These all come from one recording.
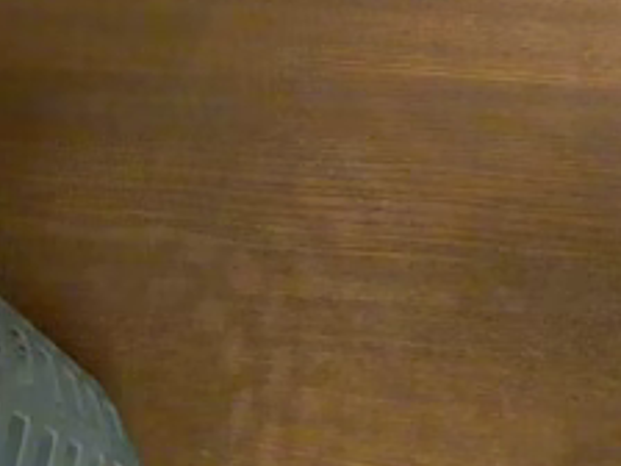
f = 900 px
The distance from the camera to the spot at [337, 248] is 477 millimeters.
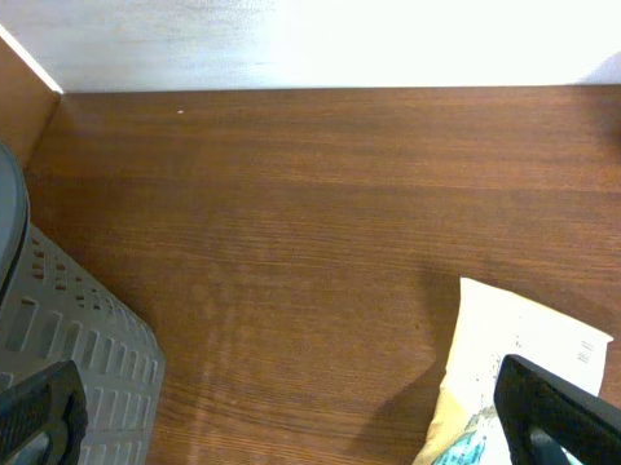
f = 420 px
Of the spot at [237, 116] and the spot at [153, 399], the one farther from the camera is the spot at [237, 116].
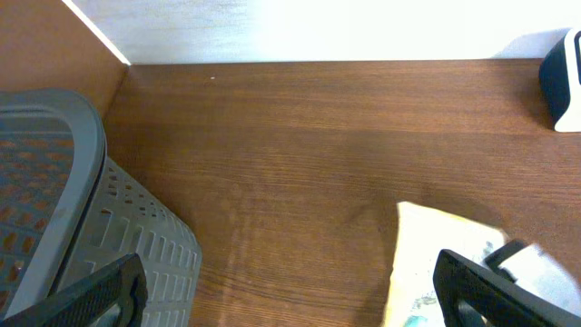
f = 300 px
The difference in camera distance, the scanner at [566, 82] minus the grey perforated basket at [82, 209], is 229 millimeters.
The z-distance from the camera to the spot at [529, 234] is 375 millimeters.
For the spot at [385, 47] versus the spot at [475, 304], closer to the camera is the spot at [475, 304].
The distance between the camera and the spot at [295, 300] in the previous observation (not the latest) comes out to 445 millimeters.
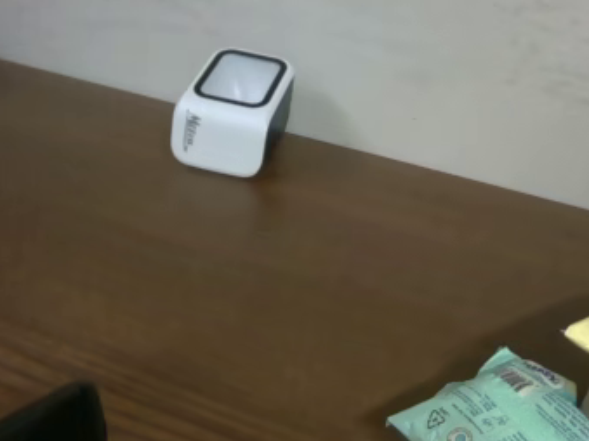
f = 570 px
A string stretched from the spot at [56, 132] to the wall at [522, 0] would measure 477 millimeters.
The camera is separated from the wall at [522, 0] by 513 millimeters.
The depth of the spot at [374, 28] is 579 millimeters.
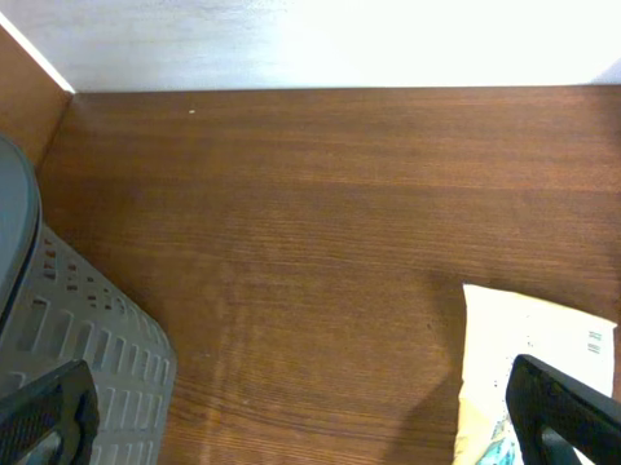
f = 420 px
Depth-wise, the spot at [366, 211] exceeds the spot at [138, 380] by 144 millimeters.
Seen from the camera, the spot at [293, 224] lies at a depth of 490 millimeters.
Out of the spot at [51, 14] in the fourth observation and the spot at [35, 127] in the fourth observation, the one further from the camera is the spot at [51, 14] in the fourth observation.
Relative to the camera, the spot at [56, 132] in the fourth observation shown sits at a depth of 597 millimeters.
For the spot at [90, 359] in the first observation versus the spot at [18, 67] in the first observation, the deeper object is the spot at [18, 67] in the first observation.
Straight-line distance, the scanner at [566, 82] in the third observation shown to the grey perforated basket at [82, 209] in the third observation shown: 572 millimeters.
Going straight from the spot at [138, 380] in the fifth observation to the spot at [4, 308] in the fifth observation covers 185 millimeters.
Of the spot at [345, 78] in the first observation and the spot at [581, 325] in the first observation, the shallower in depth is the spot at [581, 325] in the first observation.
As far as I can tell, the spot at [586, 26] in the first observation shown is 487 millimeters from the camera.
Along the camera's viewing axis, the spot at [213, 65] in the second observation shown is 564 millimeters out.
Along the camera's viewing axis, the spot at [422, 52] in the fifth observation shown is 502 millimeters out.
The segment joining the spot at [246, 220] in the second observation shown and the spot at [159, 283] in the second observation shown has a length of 124 millimeters.
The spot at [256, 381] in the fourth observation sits 335 millimeters from the camera.
